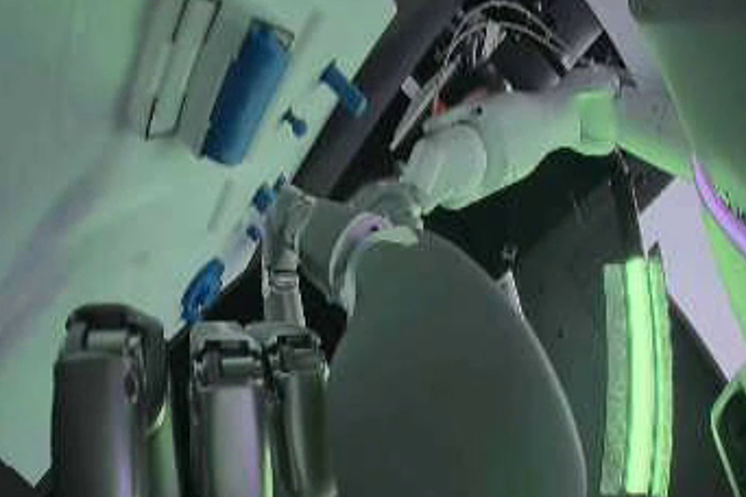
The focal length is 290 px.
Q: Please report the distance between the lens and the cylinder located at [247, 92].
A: 12.7 cm
